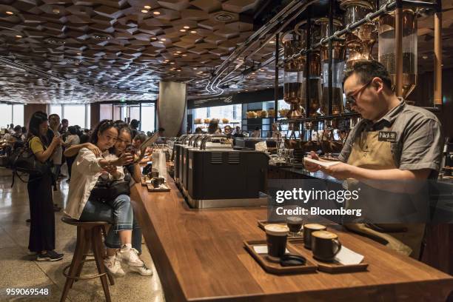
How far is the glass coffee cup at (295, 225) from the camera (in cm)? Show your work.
Endpoints: (294, 216), (294, 236)
True size ≈ 8.0 cm
Apparent size = 236 - 216 = 20 px
Focal length ≈ 350 px
Depth = focal length × true size / apparent size = 350 × 8.0 / 20 = 140.0 cm
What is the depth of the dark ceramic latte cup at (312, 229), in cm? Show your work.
Endpoints: (310, 223), (310, 249)
True size ≈ 9.3 cm
Apparent size = 249 - 223 = 26 px
Depth = focal length × true size / apparent size = 350 × 9.3 / 26 = 125.2 cm
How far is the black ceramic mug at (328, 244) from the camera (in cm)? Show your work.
Endpoints: (326, 230), (326, 262)
True size ≈ 9.9 cm
Apparent size = 262 - 230 = 32 px
Depth = focal length × true size / apparent size = 350 × 9.9 / 32 = 108.3 cm
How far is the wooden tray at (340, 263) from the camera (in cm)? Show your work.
Endpoints: (290, 241), (368, 268)
True size ≈ 24.2 cm
Apparent size = √((368 - 290)² + (268 - 241)²) = 83 px
Depth = focal length × true size / apparent size = 350 × 24.2 / 83 = 102.0 cm
